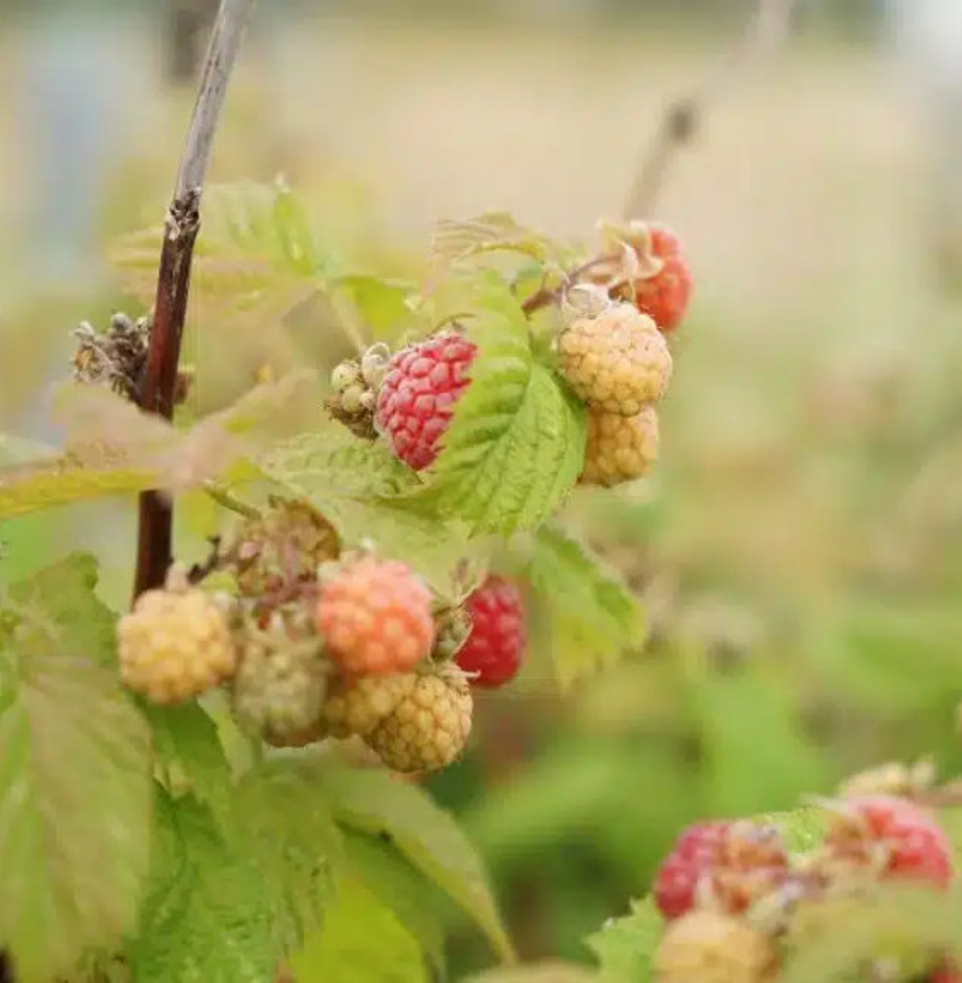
true width of the pale yellow raspberry at 175,645 - 1.5 centimetres
the pale yellow raspberry at 175,645 depth estimate - 33.9 centimetres
the ripening raspberry at 422,395 maximum length - 1.9 centimetres
